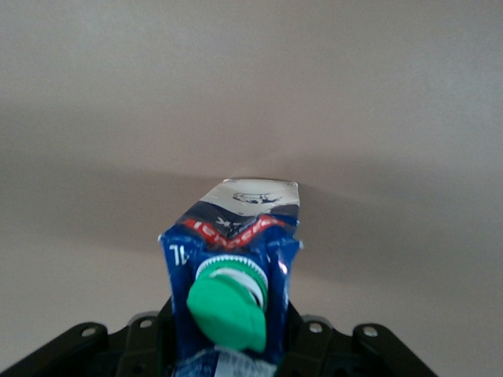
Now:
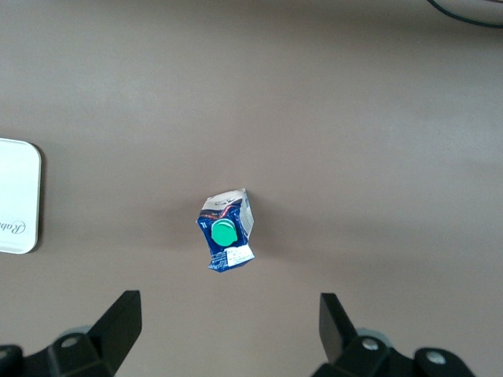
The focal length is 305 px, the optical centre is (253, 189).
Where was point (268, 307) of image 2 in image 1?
hidden
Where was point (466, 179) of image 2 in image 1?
out of view
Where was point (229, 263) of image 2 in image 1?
out of view
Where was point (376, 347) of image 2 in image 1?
on the gripper
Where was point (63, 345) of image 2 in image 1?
on the gripper
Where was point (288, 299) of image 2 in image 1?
hidden
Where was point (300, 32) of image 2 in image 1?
out of view
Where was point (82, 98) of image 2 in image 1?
out of view
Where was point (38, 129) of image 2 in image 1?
out of view
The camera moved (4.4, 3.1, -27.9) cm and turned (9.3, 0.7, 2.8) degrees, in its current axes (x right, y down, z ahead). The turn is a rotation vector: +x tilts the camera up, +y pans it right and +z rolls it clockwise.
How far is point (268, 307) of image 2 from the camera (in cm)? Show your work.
Same point in image 1: hidden, so can't triangulate
Depth by eye ≈ 60.7 cm
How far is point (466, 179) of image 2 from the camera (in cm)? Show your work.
Same point in image 1: out of view, so can't triangulate
Depth by eye ≈ 56.8 cm
